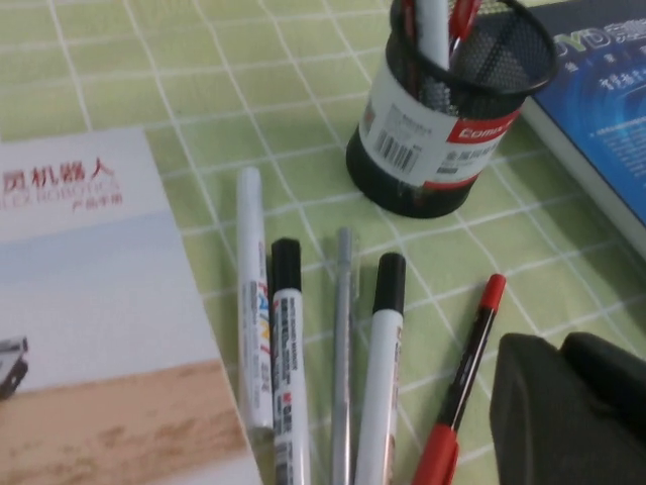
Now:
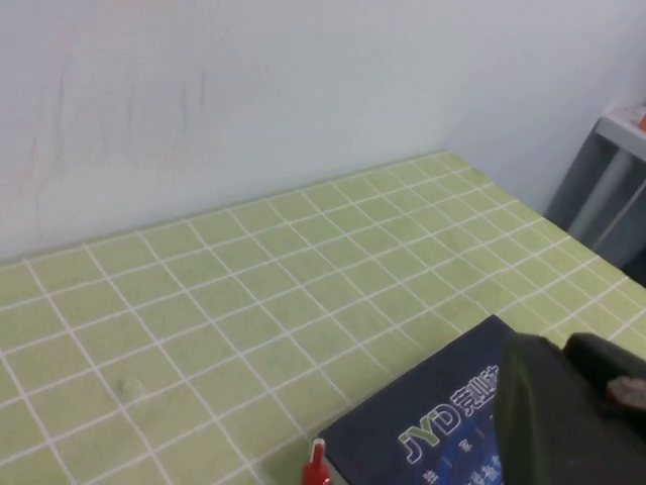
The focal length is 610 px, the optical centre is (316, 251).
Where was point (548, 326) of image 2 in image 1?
out of view
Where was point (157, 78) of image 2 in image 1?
out of view
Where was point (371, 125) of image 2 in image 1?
out of view
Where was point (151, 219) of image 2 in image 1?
out of view
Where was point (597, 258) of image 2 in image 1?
out of view
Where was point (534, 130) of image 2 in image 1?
out of view
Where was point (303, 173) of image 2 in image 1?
out of view
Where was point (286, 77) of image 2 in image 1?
out of view
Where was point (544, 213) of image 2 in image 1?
out of view
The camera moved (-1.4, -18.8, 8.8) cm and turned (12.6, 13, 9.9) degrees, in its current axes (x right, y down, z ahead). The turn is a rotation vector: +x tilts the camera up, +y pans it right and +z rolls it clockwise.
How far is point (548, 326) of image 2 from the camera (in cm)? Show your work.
Same point in image 1: out of view, so can't triangulate
Depth by eye ≈ 59.4 cm
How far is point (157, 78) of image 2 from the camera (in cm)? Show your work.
Same point in image 1: out of view, so can't triangulate
Depth by eye ≈ 48.6 cm
